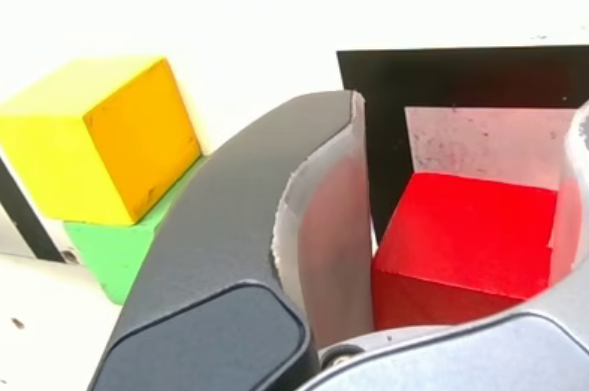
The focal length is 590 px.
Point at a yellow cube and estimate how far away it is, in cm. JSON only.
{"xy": [97, 139], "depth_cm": 16.5}
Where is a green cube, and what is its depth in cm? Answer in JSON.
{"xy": [111, 248], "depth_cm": 19.2}
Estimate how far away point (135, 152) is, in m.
0.178
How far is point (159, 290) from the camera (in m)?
0.076
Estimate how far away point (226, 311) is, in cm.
7.1
